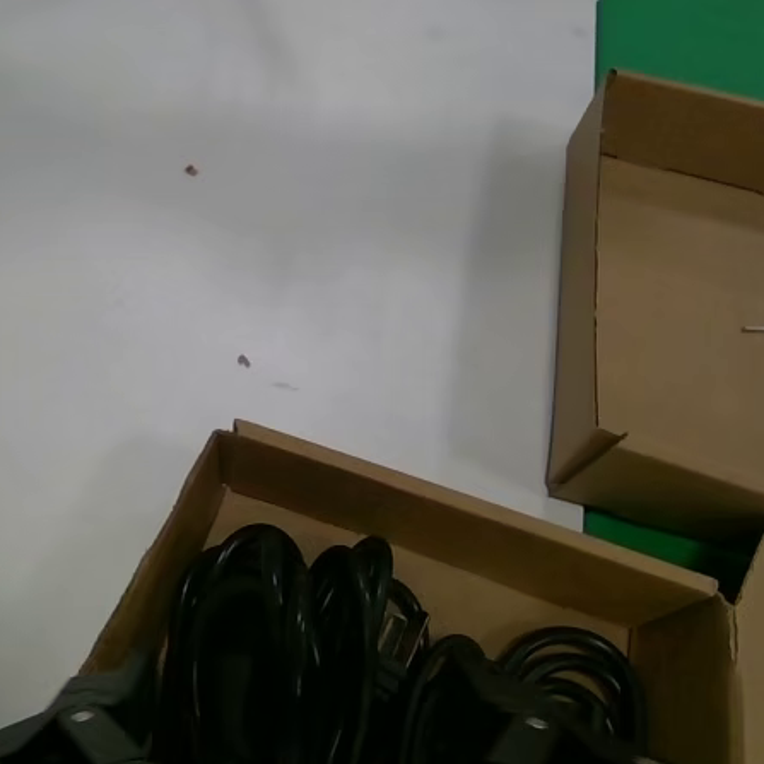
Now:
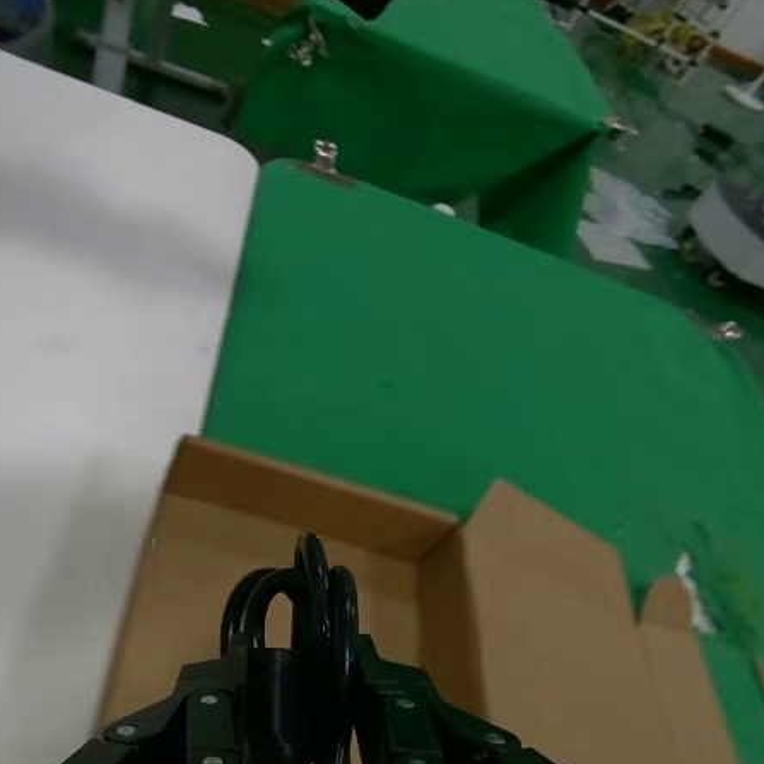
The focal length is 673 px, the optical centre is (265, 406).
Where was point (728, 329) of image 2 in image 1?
out of view
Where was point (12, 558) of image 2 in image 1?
[445, 202]
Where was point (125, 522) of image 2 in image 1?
[540, 175]
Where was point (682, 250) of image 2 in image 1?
out of view
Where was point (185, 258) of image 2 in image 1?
out of view
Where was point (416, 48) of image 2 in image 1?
out of view
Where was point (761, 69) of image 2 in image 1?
out of view
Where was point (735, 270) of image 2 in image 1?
out of view
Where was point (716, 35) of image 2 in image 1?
out of view
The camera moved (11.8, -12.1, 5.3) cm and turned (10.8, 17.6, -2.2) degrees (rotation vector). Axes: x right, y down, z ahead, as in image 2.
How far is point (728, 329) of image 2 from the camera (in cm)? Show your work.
In image 1: out of view, so can't triangulate
Depth by eye ≈ 82.5 cm
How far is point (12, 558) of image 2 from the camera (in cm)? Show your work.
In image 1: (445, 202)
Lens distortion: small
With the camera's turn undone = (445, 202) rotated by (-10.8, -17.6, 2.2) degrees = (236, 342)
Shift in x = 236 - 12 = 224 px
Pixels from centre = 236 - 265 = -29 px
Depth = (focal length * move right - pixels from centre * move ahead) / shift = (673 * 11.8 - (-29) * 5.3) / 224 = (7941.4 - (-153.7)) / 224 = 8095.1 / 224 = 36.1 cm
